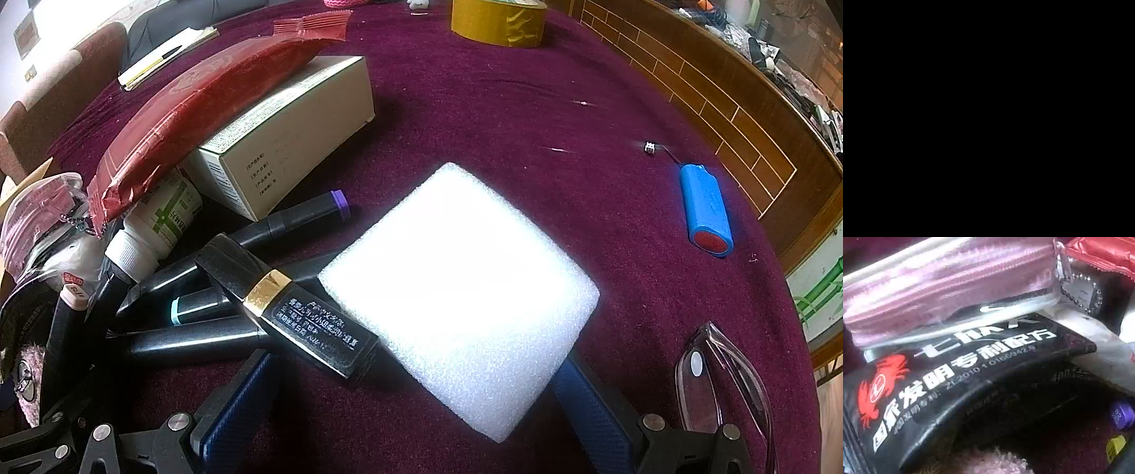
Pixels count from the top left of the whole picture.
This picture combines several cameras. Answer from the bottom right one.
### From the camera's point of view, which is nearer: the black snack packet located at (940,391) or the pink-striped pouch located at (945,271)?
black snack packet

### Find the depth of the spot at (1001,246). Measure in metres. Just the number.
0.096

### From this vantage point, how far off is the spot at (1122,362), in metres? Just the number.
0.104

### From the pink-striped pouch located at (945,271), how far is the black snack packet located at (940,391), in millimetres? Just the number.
47

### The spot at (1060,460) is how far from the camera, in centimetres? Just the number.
11.2

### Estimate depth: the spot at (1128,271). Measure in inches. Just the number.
4.5

